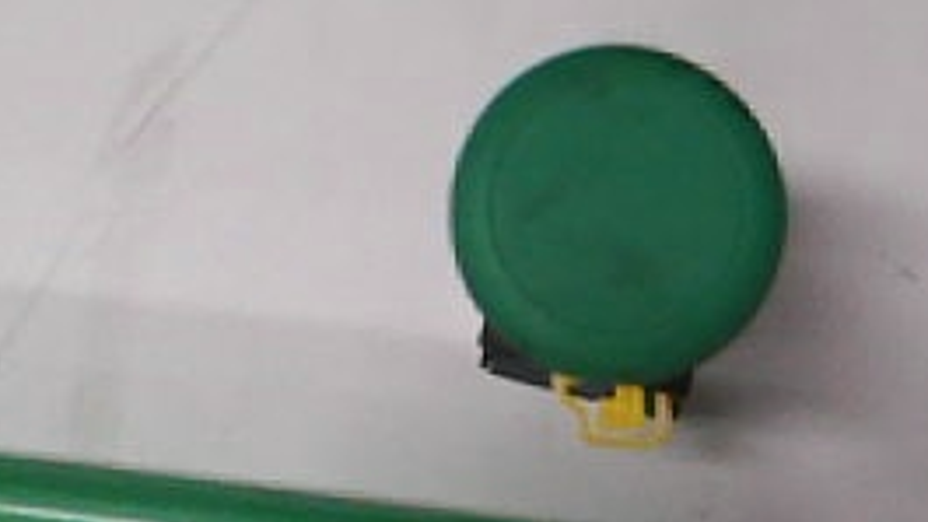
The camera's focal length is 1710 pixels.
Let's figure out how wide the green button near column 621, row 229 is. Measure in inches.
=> 1.4
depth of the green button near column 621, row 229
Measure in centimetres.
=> 18.4
